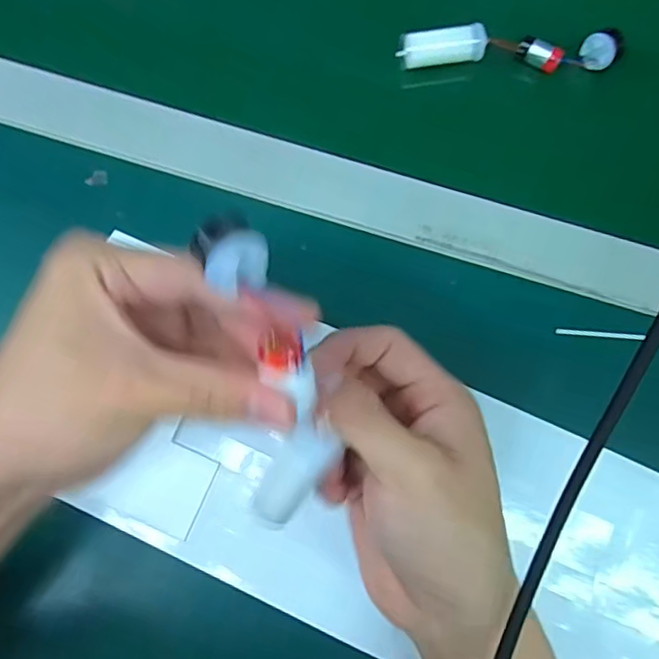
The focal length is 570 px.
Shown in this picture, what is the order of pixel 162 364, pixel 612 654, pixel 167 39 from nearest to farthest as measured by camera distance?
pixel 162 364, pixel 612 654, pixel 167 39

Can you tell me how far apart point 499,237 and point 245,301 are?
0.214 metres

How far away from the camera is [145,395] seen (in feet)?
0.601

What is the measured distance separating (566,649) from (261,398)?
0.230 m

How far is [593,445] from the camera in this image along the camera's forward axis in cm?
21.3

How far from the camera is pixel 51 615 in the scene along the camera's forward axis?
30.7 cm

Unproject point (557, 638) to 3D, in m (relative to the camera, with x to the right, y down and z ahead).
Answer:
(0.118, 0.160, 0.297)

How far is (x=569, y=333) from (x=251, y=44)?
1.070m

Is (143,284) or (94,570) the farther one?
(94,570)

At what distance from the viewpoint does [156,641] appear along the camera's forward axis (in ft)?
1.019

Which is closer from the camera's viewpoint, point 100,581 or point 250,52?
point 100,581

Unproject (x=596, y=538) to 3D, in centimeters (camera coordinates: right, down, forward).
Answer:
(14.6, 11.4, 31.2)

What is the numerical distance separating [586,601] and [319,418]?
19.6 centimetres

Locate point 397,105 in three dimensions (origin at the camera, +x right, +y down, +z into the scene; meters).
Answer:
(0.143, -0.476, 1.215)

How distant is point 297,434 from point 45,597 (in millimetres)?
200

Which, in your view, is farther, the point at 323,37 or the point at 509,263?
the point at 323,37

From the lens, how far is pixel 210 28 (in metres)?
1.145

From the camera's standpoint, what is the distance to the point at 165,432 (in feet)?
1.046

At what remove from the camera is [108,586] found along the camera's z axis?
1.036 ft

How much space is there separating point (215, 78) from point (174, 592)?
3.721 feet

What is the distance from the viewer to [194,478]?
316mm

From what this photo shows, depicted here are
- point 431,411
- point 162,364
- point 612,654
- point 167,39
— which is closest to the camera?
point 162,364

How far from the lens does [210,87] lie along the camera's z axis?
4.036 ft
